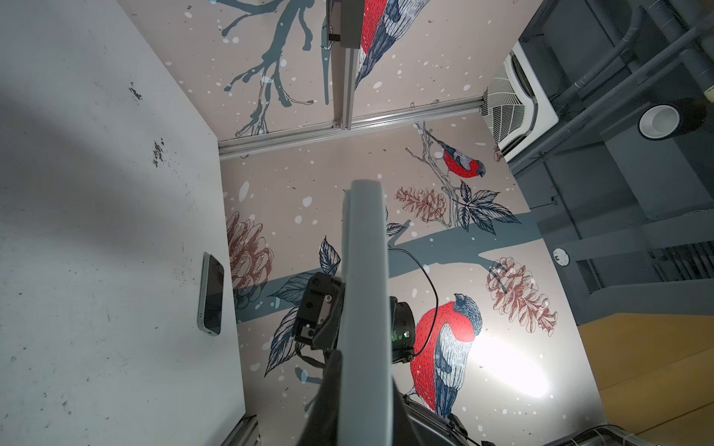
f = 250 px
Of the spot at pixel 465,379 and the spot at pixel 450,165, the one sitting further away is the spot at pixel 450,165.
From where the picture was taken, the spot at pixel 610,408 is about 82.3 cm away.
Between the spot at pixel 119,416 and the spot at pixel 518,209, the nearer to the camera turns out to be the spot at pixel 119,416.
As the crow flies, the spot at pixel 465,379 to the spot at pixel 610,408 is 57.9 cm.
